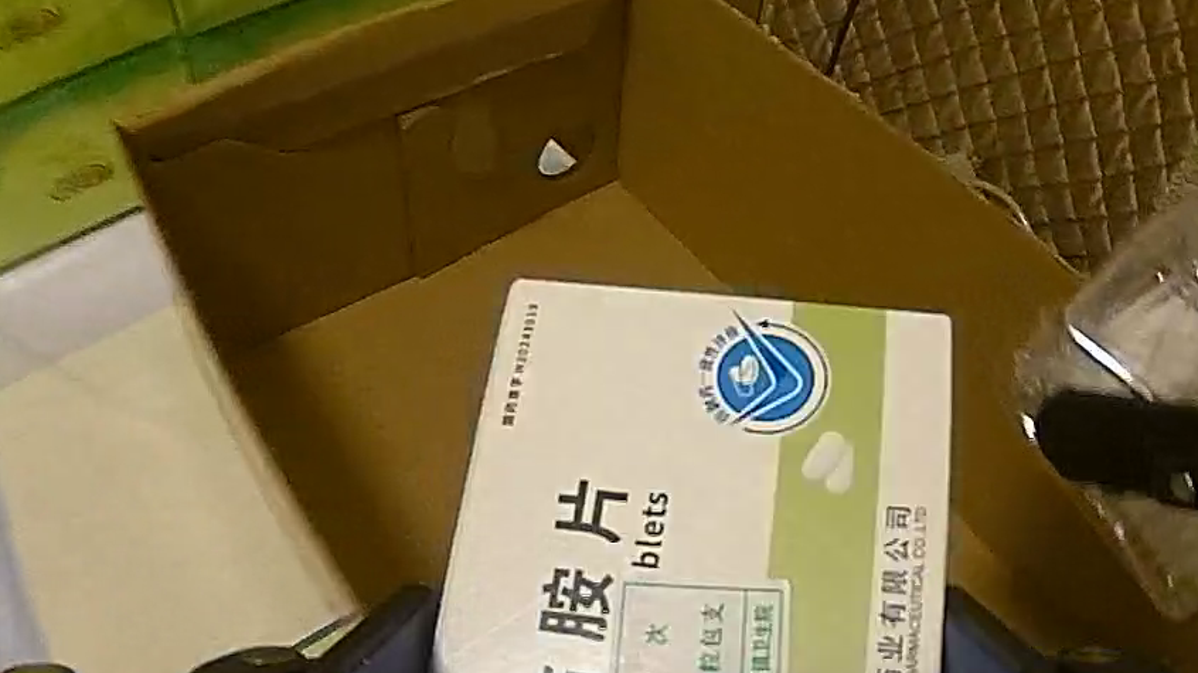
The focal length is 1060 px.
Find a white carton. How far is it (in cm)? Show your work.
Position in the image: (697, 554)
Edges: (444, 596), (939, 634)
Size in pixels = √((939 − 444)² + (634 − 596)²) = 496 px
True size ≈ 6.8 cm
Distance = focal length × true size ÷ size in pixels = 1060 × 6.8 ÷ 496 = 14.5 cm
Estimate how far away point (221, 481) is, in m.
0.37
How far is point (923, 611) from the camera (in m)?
0.14
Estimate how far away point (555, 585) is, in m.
0.14
